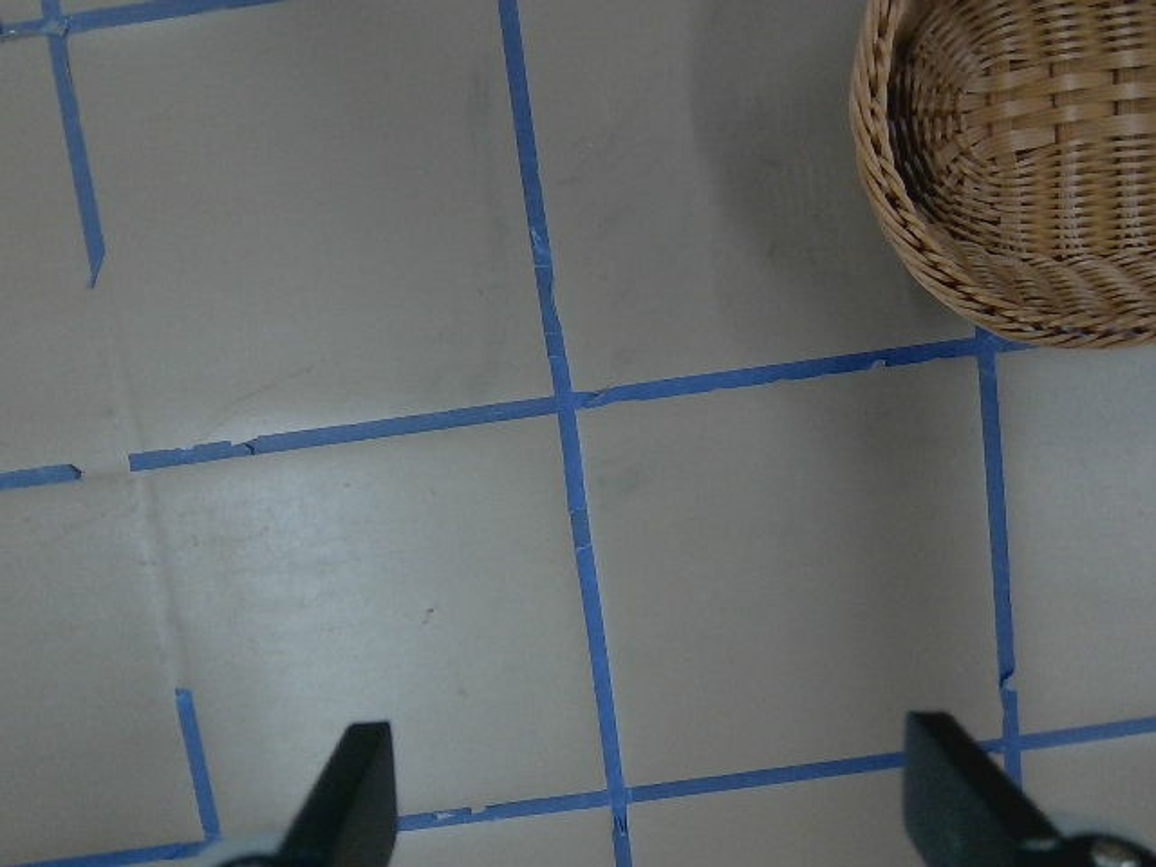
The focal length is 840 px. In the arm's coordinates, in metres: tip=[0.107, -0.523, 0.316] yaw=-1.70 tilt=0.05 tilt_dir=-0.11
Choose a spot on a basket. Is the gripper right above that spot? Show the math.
Basket: pixel (1005, 116)
Where the gripper would land: (605, 499)
Gap right in the image ~ 0.211 m
Gap up in the image ~ 0.200 m
Image right, in the arm's axes = (cos(yaw), sin(yaw)) = (cos(-1.70), sin(-1.70)) = (-0.129, -0.992)
Image up, in the arm's axes = (-sin(yaw), cos(yaw)) = (0.992, -0.129)
Move = gap right * image right + gap up * image up = 0.211 * (-0.129, -0.992) + 0.200 * (0.992, -0.129) = (0.171, -0.235) m
Goal = tip + move = (0.107, -0.523) + (0.171, -0.235) = (0.278, -0.758) m
Length of the move = sqrt(0.171**2 + (-0.235)**2) = 0.291 m
Lined up (within 0.02 m)? 0.291 >= 0.02, so no
